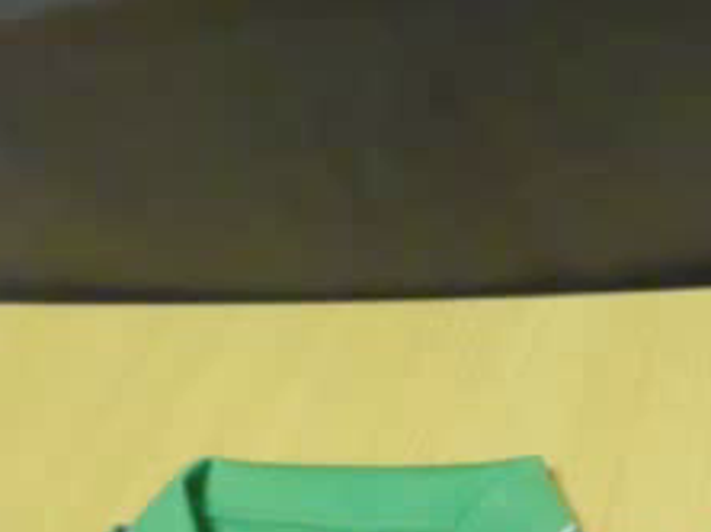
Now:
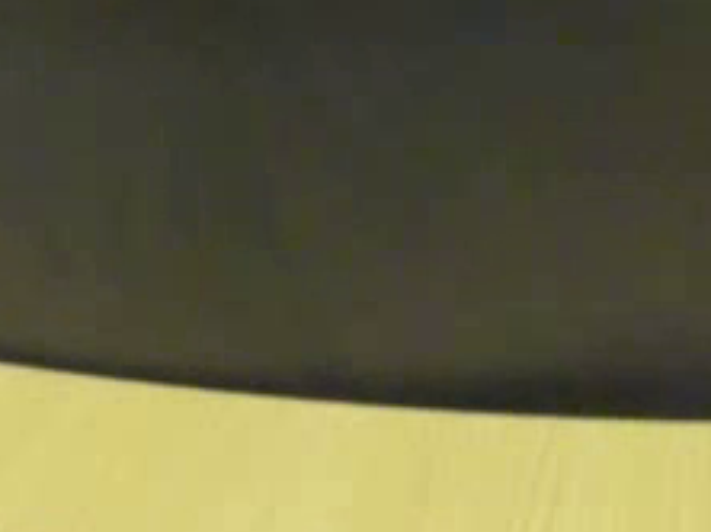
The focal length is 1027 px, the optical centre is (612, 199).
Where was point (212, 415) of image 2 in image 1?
[460, 324]
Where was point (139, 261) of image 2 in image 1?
[375, 198]
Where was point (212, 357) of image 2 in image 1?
[454, 273]
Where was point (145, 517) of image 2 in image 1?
[410, 421]
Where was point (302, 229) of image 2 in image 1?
[515, 151]
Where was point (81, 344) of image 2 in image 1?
[334, 278]
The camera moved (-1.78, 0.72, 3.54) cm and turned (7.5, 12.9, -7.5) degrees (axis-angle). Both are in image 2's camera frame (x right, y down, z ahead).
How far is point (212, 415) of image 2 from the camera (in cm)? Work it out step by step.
Match in image 1: (460, 324)
Lens distortion: too large to triangulate
Depth ≈ 34.5 cm
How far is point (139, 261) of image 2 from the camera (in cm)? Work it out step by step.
Match in image 1: (375, 198)
Lens distortion: too large to triangulate
Depth ≈ 33.6 cm
